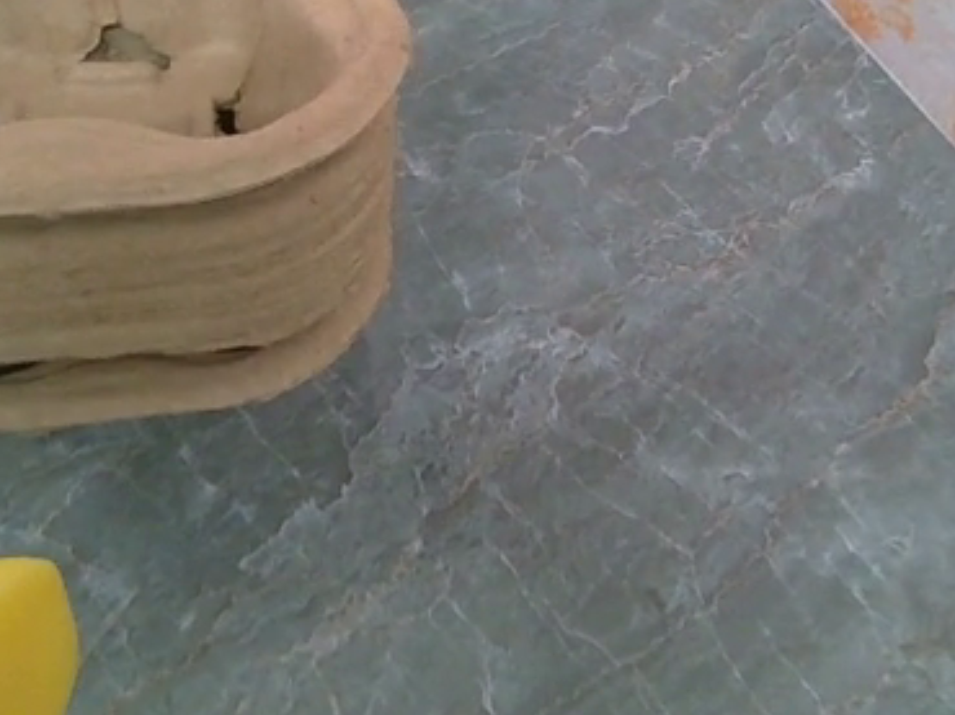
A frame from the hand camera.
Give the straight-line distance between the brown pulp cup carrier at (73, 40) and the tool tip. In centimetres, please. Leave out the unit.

16.1

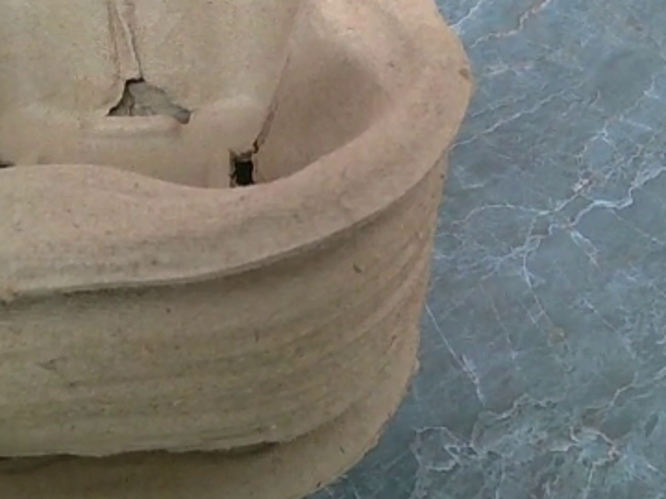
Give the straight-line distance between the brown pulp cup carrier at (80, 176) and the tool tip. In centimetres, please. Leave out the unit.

4.7

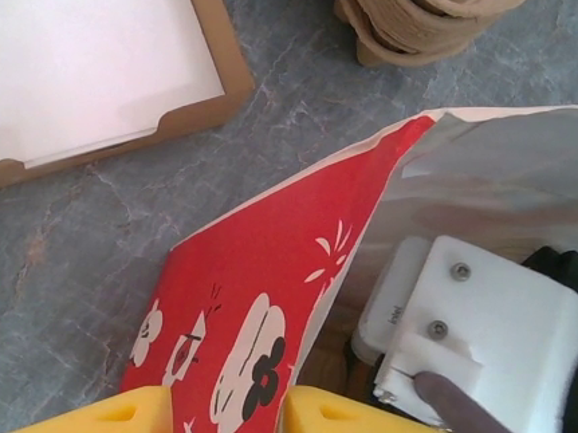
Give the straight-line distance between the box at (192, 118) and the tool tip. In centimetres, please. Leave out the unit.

25.5

